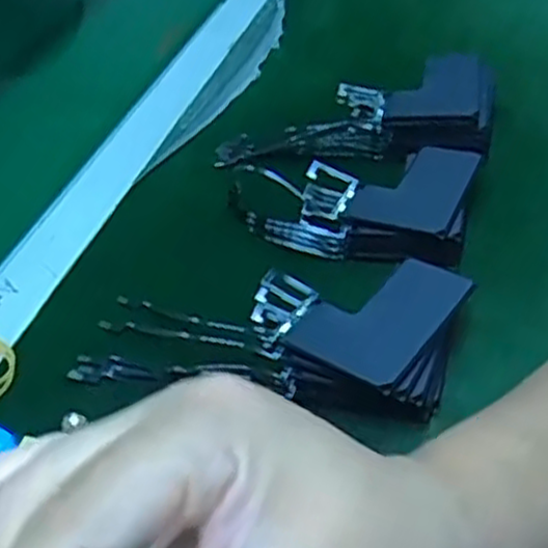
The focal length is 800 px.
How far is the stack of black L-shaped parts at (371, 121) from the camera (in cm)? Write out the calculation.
Opposite edges: (217, 148), (490, 132)
Actual size ≈ 17.8 cm
Size in the image = √((490 - 217)² + (148 - 132)²) = 273 px
Depth = focal length × actual size / size in the image = 800 × 17.8 / 273 = 52.2 cm
